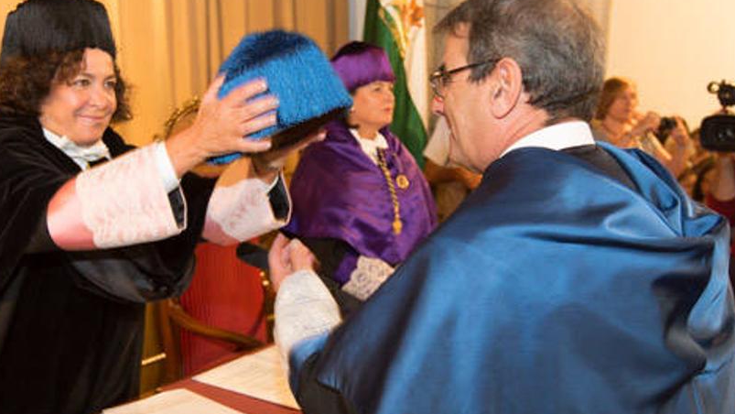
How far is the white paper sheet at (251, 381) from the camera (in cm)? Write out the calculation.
Edge pixels: (192, 378), (297, 408)
Actual size ≈ 26.9 cm
Apparent size = √((297 − 192)² + (408 − 378)²) = 109 px
Focal length ≈ 780 px
Distance = focal length × actual size ÷ apparent size = 780 × 26.9 ÷ 109 = 192.5 cm
